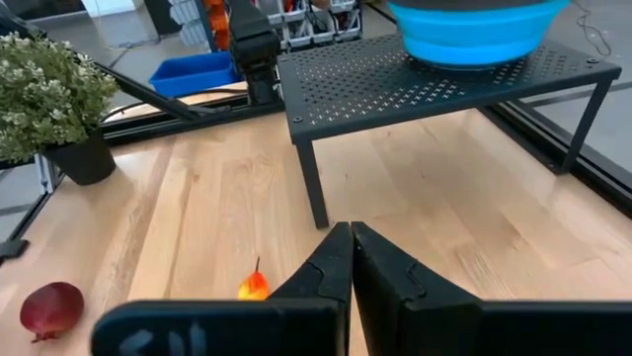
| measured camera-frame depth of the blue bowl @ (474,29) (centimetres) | 28.6 |
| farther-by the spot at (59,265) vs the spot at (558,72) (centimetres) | 7.9 |
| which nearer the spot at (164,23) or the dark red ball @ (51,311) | dark red ball @ (51,311) |
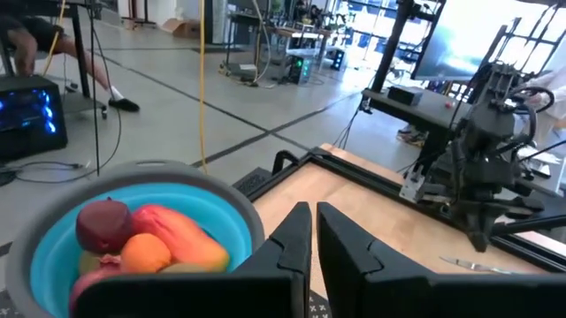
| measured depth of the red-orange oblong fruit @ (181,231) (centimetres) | 28.7 |
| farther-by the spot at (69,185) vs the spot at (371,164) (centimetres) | 87.4 |
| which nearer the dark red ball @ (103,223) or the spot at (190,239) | dark red ball @ (103,223) |
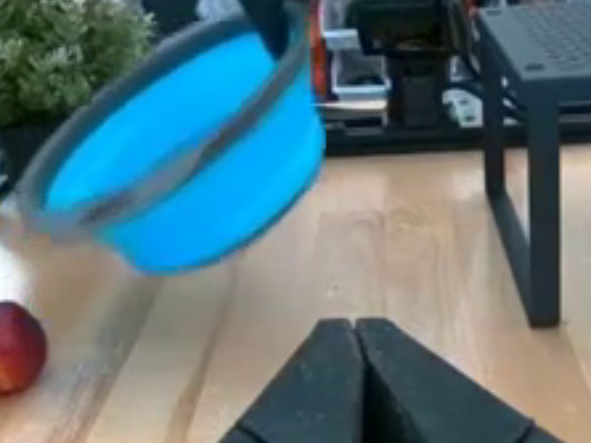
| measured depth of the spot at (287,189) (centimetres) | 45.6 |
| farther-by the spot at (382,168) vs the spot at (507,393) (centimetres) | 31.2 |
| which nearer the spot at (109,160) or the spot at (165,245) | spot at (165,245) |
